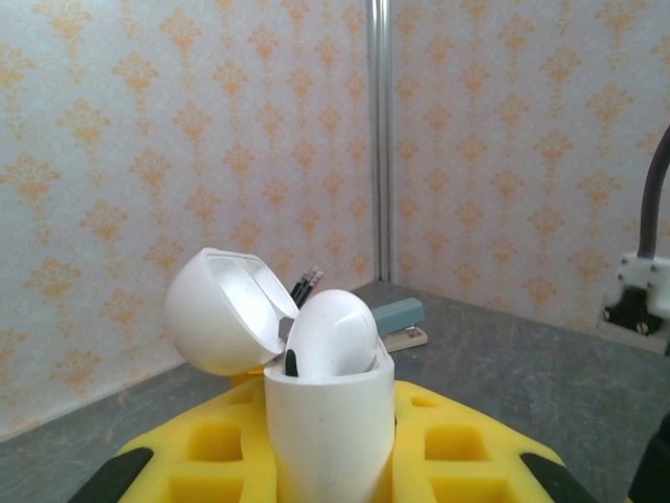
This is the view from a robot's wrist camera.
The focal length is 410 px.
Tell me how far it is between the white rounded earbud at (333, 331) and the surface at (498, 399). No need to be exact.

roughly 500mm

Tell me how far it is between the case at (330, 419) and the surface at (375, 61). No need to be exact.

roughly 885mm

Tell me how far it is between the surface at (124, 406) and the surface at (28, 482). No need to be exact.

roughly 122mm

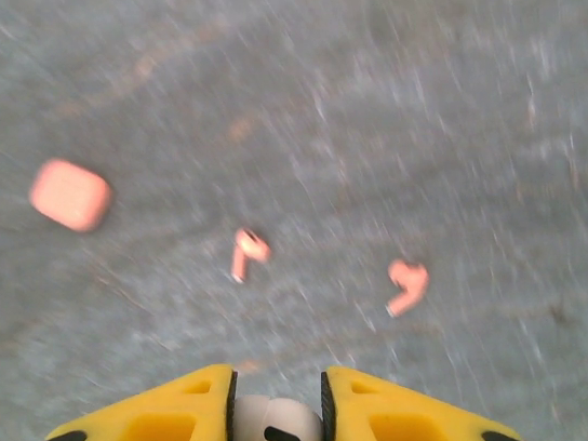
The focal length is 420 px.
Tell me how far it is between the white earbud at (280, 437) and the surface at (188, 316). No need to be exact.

roughly 214mm

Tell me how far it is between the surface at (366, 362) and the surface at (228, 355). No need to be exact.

roughly 87mm

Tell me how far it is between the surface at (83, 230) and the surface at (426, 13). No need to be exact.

roughly 303mm

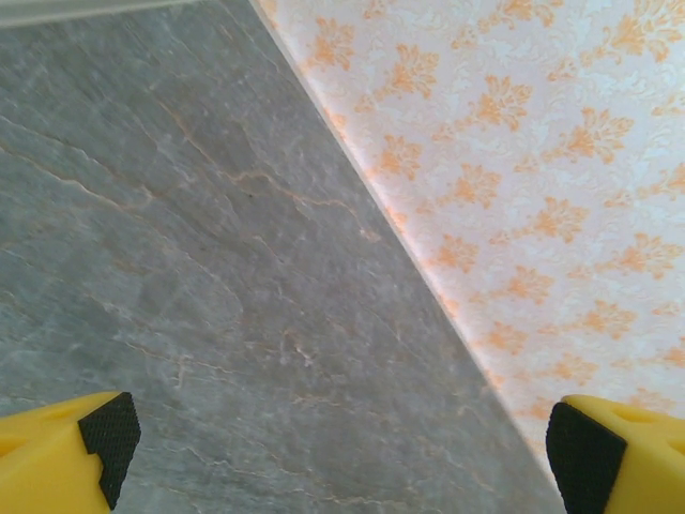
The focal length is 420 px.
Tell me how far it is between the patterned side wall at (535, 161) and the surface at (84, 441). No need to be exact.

roughly 459mm

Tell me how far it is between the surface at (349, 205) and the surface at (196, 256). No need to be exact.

roughly 200mm

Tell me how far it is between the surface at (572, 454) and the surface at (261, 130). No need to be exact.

roughly 361mm

